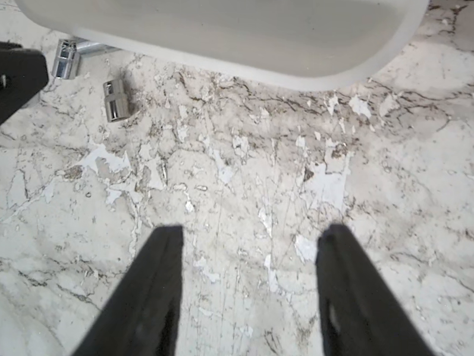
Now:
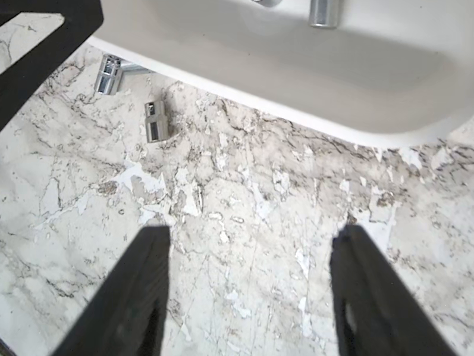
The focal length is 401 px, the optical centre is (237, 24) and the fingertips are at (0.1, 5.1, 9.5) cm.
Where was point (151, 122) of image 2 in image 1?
[110, 101]
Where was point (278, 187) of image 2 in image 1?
[238, 151]
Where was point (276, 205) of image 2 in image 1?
[237, 168]
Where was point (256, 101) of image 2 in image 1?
[213, 64]
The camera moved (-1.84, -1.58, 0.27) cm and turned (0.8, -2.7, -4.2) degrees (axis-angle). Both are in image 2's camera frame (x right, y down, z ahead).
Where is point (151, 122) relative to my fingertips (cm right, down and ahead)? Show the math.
In image 1: (110, 101)
Lens distortion: small
Without the rotation = (110, 101) rotated by (-0.8, 2.7, 4.2) degrees = (125, 97)
Parallax in x = 125 - 151 = -26 px
Pixels from centre = 125 - 237 = -112 px
Depth = (focal length × move right - pixels from centre × move ahead) / parallax = (401 × (-1.84) - (-112) × 0.27) / (-26) = (-737.84 - (-30.24)) / (-26) = -707.6 / (-26) = 27.2 cm
Right of the camera ≈ -5.8 cm
Down from the camera ≈ 6.2 cm
From the fingertips = (right, down, depth) - fingertips = (-5.8, 6.2, 27.2) - (0.1, 5.1, 9.5) = (-5.9, 1.1, 17.7) cm
Between the fingers? no
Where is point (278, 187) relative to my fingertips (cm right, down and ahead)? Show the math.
In image 1: (238, 151)
Lens distortion: small
Without the rotation = (238, 151) rotated by (-0.8, 2.7, 4.2) degrees = (247, 158)
Parallax in x = 247 - 278 = -31 px
Pixels from centre = 247 - 237 = 10 px
Depth = (focal length × move right - pixels from centre × move ahead) / parallax = (401 × (-1.84) - 10 × 0.27) / (-31) = (-737.84 - 2.7) / (-31) = -740.54 / (-31) = 23.9 cm
Right of the camera ≈ 2.4 cm
Down from the camera ≈ 9.0 cm
From the fingertips = (right, down, depth) - fingertips = (2.4, 9.0, 23.9) - (0.1, 5.1, 9.5) = (2.3, 3.9, 14.4) cm
Between the fingers? no
